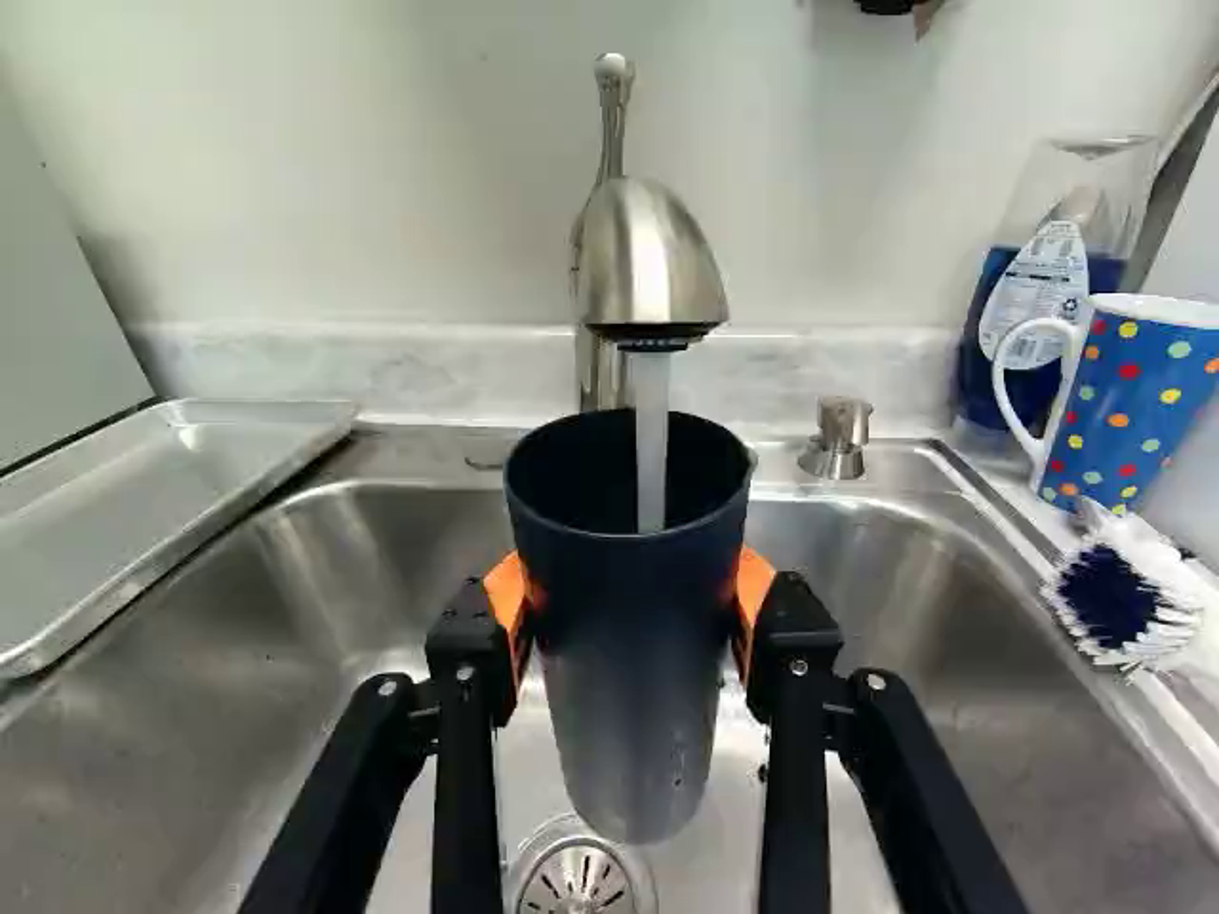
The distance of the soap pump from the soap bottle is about 7.2 inches.
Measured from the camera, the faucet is 5.6 inches away.
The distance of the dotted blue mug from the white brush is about 5.8 inches.
